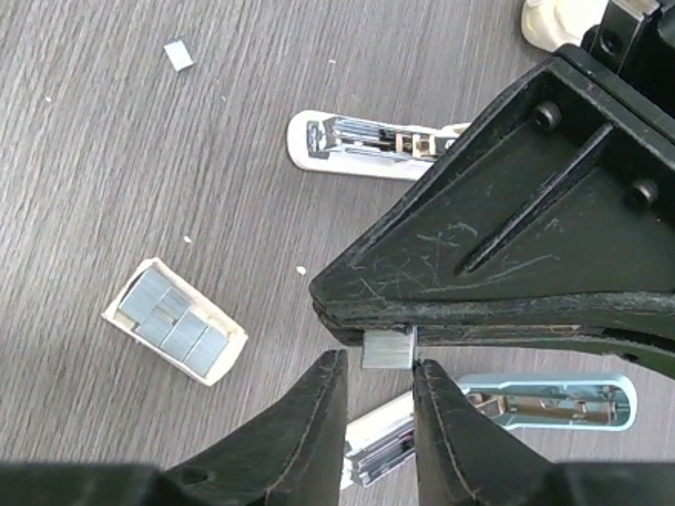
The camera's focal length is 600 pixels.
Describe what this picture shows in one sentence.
Dark gripper jaws are next to a small strip of staples sticking out from a large black tool, with open staplers and a small white box of silvery-blue blocks on a grey wood-grain table.
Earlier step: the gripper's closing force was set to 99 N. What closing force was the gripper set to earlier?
99 N
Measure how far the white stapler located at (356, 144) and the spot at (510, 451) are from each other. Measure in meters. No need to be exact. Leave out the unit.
0.25
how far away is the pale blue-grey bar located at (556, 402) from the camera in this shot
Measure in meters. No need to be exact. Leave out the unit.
0.32
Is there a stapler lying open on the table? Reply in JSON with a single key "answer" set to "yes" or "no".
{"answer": "yes"}
